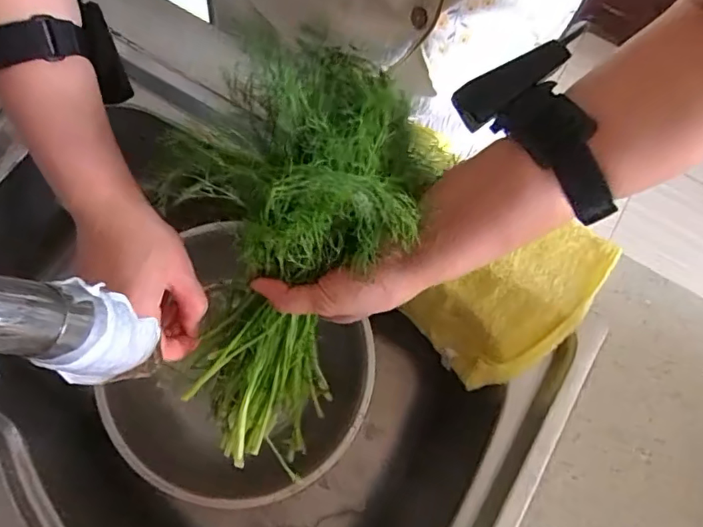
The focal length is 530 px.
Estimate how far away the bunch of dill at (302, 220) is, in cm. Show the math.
Opposite edges: (371, 62), (186, 401)
Real size ≈ 26.1 cm
Size in pixels = sqrt((371 - 186)^2 + (401 - 62)^2) = 386 px
Depth = focal length * real size / size in pixels = 530 * 26.1 / 386 = 35.8 cm
